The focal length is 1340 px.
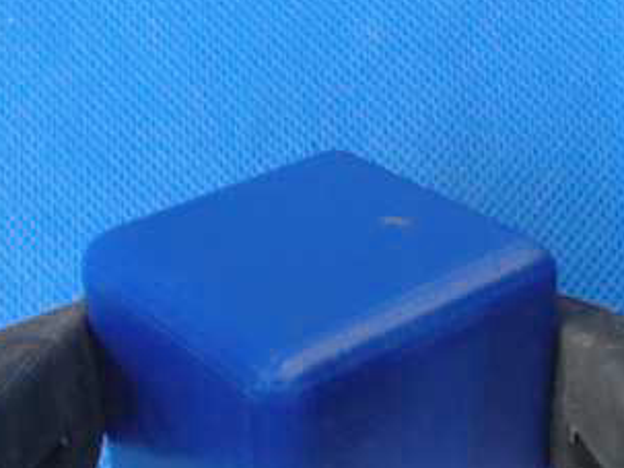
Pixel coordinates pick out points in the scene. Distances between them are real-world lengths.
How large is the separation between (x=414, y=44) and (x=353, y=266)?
0.082m

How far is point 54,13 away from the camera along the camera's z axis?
0.690 ft

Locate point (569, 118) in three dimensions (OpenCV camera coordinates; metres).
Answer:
(0.039, -0.018, 0.203)

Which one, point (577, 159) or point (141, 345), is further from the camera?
point (577, 159)

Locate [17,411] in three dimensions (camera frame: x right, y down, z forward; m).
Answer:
(-0.027, 0.016, 0.124)

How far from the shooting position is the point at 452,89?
205mm

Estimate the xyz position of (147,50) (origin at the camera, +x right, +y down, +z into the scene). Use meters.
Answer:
(-0.025, -0.028, 0.208)

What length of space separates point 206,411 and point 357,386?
1.6 cm

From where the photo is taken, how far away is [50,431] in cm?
13.4

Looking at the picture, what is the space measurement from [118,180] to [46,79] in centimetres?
2.0

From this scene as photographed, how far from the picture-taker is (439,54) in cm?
20.6

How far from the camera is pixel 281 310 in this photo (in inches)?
4.96

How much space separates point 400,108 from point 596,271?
38 millimetres

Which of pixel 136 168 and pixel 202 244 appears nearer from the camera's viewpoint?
pixel 202 244

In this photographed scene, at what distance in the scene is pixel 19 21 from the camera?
21.0cm

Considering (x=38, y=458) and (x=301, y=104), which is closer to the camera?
(x=38, y=458)

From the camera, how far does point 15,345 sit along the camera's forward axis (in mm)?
132

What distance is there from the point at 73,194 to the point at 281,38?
0.040m

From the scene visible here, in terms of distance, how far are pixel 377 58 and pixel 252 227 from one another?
2.82 inches

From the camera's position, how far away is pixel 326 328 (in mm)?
122

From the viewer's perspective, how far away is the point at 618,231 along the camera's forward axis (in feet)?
0.651
